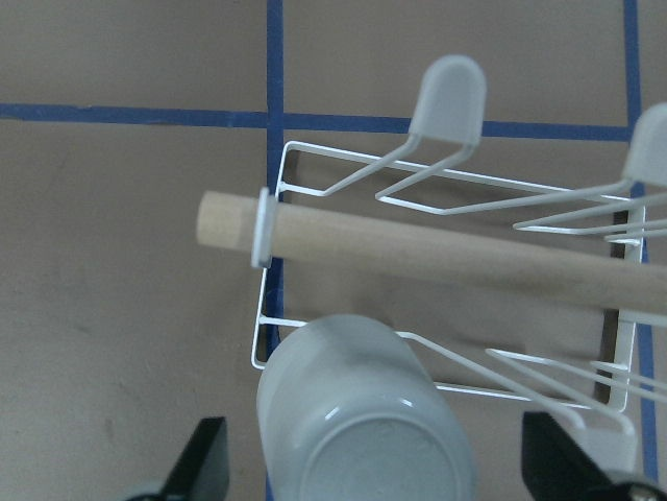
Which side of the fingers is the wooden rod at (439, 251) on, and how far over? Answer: Maybe 1.4 centimetres to the right.
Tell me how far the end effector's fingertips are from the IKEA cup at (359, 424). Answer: Distance is 3.1 centimetres.
